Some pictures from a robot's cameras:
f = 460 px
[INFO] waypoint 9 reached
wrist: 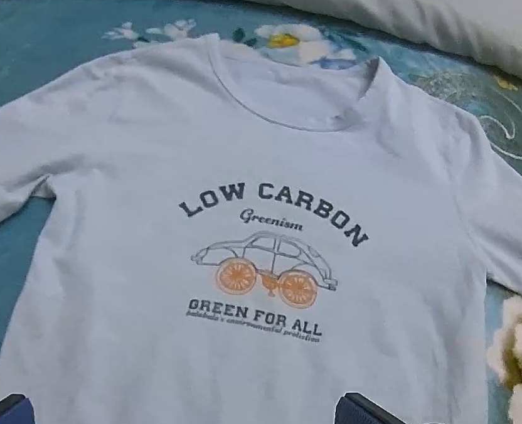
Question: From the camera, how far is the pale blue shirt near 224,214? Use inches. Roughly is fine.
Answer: Around 13 inches.

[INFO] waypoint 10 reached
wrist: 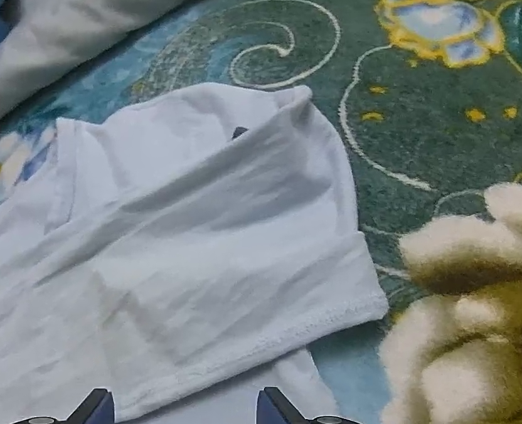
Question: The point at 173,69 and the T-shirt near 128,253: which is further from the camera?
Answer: I think the point at 173,69.

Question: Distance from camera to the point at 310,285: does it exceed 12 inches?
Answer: no

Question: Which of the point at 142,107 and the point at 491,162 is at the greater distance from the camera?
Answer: That would be the point at 142,107.

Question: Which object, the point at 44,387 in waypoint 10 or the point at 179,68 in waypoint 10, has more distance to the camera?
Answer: I think the point at 179,68 in waypoint 10.

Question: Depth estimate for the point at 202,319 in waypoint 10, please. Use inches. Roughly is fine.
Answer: About 8 inches.

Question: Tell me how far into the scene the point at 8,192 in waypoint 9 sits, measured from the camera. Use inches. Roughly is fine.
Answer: Estimated at 12 inches.

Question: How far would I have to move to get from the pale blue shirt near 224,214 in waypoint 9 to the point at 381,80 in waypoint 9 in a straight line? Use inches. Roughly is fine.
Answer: I get 7 inches.

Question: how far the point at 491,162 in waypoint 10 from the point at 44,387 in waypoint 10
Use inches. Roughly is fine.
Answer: My estimate is 10 inches.

